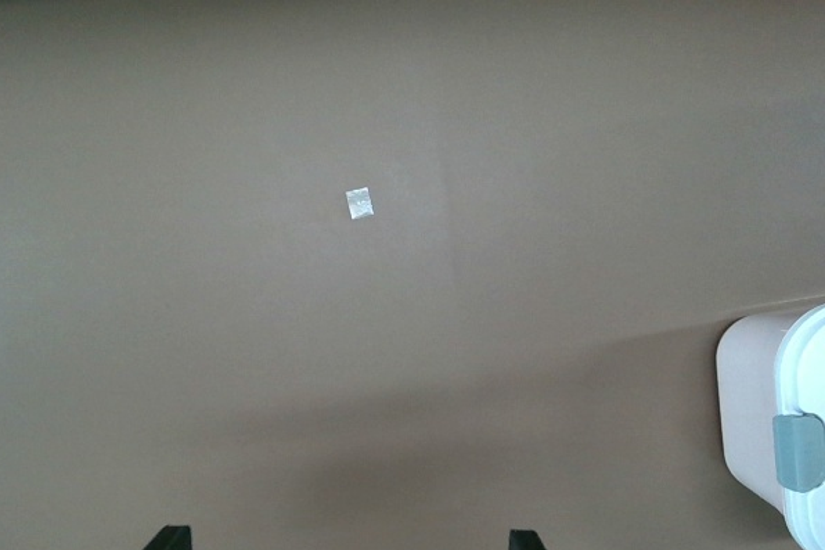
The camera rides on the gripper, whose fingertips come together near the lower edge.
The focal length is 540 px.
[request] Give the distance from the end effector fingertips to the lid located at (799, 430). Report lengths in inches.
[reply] 17.6 inches
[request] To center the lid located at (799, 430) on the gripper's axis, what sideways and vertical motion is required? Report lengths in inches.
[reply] right by 13.8 inches, down by 1.5 inches
